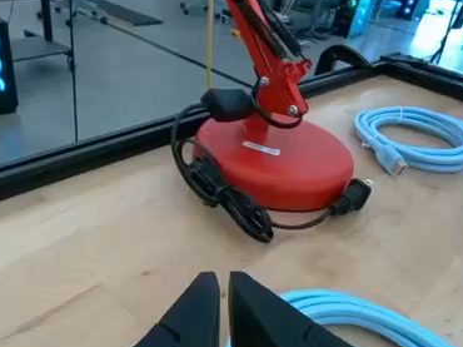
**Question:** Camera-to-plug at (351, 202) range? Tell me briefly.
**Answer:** About 33 centimeters.

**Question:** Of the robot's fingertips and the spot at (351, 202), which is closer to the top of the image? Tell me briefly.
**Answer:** The spot at (351, 202) is nearer the top of the image than the robot's fingertips.

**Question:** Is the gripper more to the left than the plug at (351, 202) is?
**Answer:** Yes

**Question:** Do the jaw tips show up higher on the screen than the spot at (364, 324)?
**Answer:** Yes.

